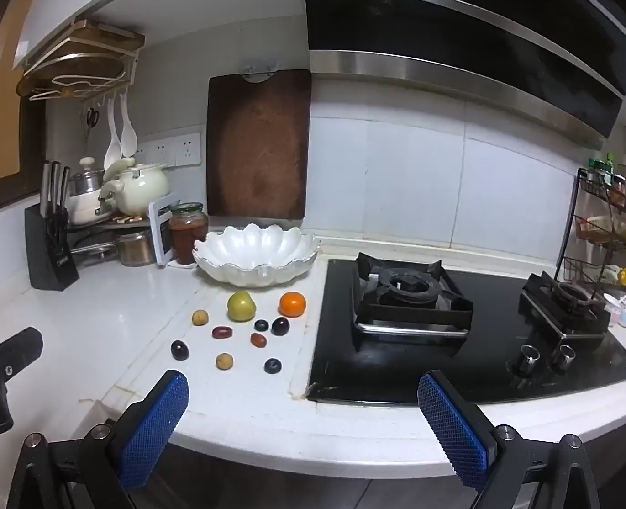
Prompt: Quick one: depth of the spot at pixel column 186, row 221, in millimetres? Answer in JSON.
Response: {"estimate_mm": 619}

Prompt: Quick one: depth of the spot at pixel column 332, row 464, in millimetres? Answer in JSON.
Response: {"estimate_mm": 223}

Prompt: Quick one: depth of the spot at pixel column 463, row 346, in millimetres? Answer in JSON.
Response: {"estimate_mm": 391}

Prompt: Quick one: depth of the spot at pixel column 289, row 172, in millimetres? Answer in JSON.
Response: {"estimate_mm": 673}

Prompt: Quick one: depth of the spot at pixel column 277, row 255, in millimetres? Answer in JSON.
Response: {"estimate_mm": 705}

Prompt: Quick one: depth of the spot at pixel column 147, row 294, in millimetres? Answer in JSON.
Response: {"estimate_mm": 520}

